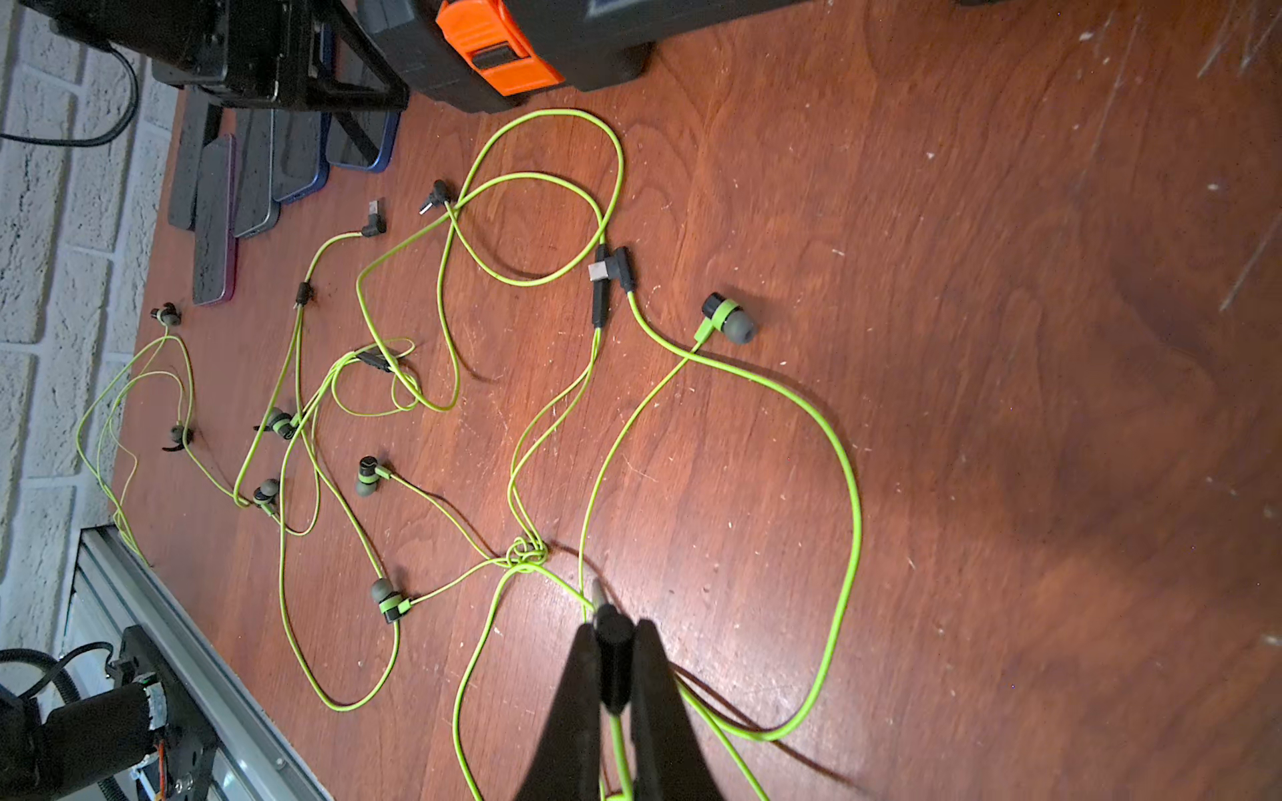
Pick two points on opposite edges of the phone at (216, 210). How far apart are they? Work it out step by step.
True size ≈ 14.5 cm
Endpoints: (213, 303), (219, 137)
Apparent size = √((219 − 213)² + (303 − 137)²) = 166 px
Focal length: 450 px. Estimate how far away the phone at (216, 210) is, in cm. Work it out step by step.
Distance = focal length × true size ÷ apparent size = 450 × 14.5 ÷ 166 = 39.3 cm
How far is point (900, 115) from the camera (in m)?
0.156
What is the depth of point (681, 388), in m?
0.189
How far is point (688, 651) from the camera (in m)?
0.180
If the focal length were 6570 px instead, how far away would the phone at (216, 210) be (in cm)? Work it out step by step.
Distance = focal length × true size ÷ apparent size = 6570 × 14.5 ÷ 166 = 573.9 cm
